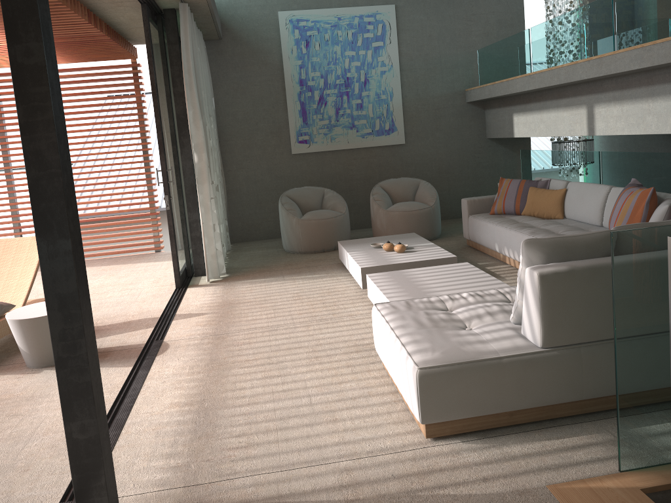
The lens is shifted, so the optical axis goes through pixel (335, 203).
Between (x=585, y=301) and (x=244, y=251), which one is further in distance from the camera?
(x=244, y=251)

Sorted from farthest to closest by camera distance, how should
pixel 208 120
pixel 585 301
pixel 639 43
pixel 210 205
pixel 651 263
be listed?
1. pixel 208 120
2. pixel 210 205
3. pixel 639 43
4. pixel 585 301
5. pixel 651 263

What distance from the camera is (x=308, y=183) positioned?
8.66 metres

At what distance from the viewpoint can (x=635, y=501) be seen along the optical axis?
2140mm

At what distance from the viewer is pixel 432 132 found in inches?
348

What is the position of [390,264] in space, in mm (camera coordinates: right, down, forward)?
(493, 559, 5220)

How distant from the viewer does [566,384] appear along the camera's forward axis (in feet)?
8.82

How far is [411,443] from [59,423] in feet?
6.51

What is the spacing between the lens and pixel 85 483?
2.21m

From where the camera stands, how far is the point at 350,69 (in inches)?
336

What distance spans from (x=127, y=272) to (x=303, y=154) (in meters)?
2.98

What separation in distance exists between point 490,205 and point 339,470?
4.72 meters

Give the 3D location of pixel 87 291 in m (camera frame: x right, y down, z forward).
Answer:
(-0.96, 0.34, 2.24)

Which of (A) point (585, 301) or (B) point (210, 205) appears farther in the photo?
(B) point (210, 205)

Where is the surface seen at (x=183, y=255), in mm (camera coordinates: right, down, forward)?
(-1748, 599, 6643)

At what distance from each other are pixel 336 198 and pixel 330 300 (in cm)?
280

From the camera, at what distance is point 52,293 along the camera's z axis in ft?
6.97

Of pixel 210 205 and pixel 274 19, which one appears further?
pixel 274 19

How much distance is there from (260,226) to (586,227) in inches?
186

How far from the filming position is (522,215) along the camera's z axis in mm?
6210

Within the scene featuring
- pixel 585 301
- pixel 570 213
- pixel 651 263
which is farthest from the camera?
pixel 570 213

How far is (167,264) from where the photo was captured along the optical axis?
7532 mm

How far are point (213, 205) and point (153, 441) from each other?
3662mm
